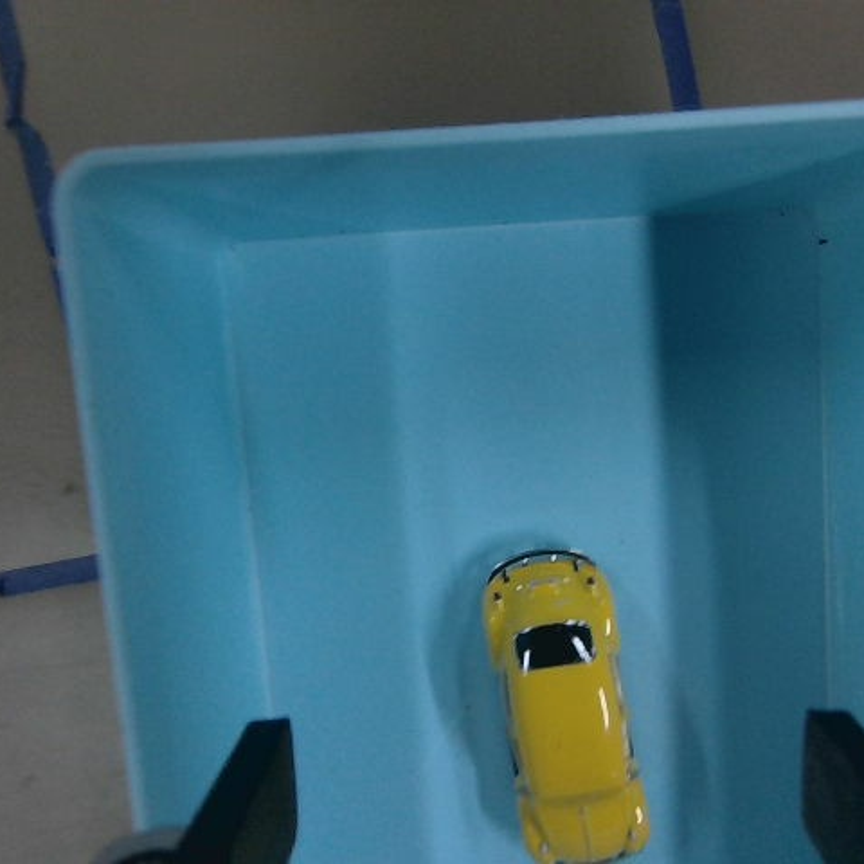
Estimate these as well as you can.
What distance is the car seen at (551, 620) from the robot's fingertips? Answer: About 12.6cm
